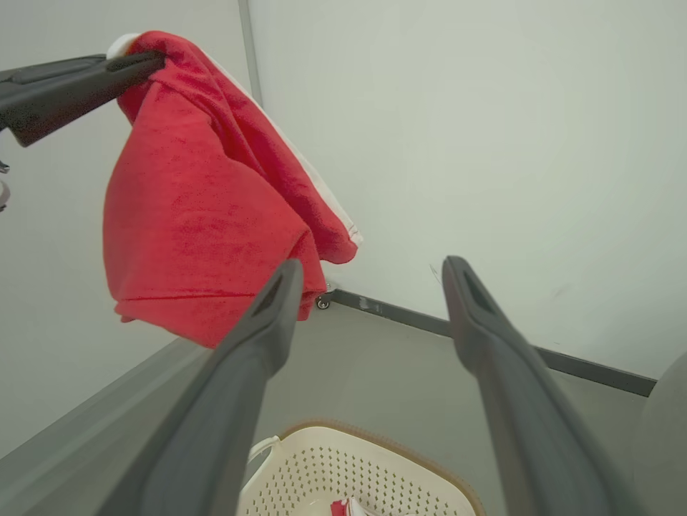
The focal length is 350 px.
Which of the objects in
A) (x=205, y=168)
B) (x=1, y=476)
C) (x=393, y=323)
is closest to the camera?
(x=205, y=168)

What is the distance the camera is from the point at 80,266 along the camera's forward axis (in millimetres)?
673

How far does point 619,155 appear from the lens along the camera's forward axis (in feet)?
1.911

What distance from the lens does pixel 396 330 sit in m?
1.014

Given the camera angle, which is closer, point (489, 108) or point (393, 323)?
point (489, 108)

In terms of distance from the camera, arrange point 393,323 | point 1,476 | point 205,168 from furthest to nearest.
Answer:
1. point 393,323
2. point 1,476
3. point 205,168

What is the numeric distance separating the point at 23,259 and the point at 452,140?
81.3cm

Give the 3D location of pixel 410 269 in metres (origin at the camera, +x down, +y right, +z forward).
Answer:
(0.028, 0.171, 0.898)

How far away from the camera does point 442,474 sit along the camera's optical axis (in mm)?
438

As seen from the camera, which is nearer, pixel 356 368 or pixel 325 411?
pixel 325 411

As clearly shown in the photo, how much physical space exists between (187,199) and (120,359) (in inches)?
29.15

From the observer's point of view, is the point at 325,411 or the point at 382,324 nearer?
the point at 325,411

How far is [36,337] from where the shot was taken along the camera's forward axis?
2.068 feet

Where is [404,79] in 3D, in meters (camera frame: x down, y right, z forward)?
(-0.362, 0.126, 0.744)

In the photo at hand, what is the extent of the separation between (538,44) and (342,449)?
73.2 centimetres

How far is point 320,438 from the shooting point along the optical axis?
530mm

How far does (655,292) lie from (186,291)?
2.595 ft

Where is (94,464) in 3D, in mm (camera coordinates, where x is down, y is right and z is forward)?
(413, -501, 679)

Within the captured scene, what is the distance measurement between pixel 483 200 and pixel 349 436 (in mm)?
532

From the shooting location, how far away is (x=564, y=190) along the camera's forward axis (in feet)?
2.127

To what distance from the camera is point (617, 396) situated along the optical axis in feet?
2.335

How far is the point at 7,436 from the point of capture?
616 mm

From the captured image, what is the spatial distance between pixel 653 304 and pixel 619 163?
275 millimetres
